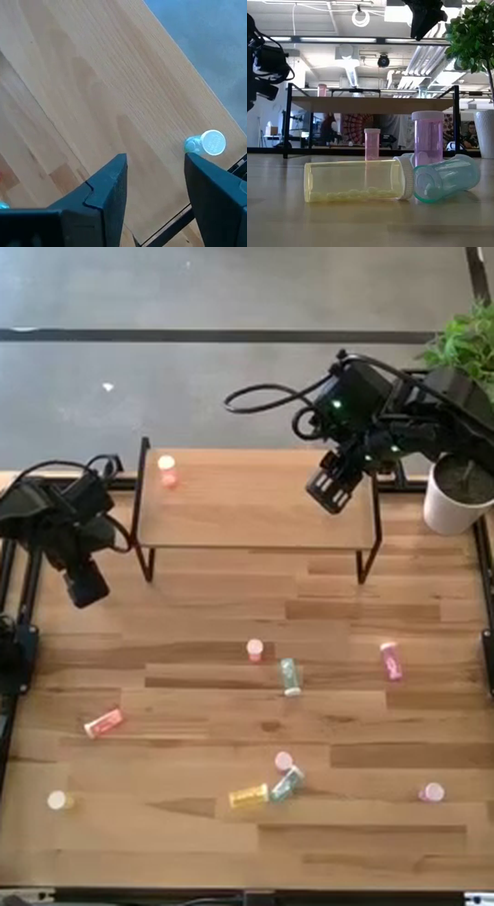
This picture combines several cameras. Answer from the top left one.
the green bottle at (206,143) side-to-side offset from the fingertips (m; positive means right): 0.058
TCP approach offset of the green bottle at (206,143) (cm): 11.0
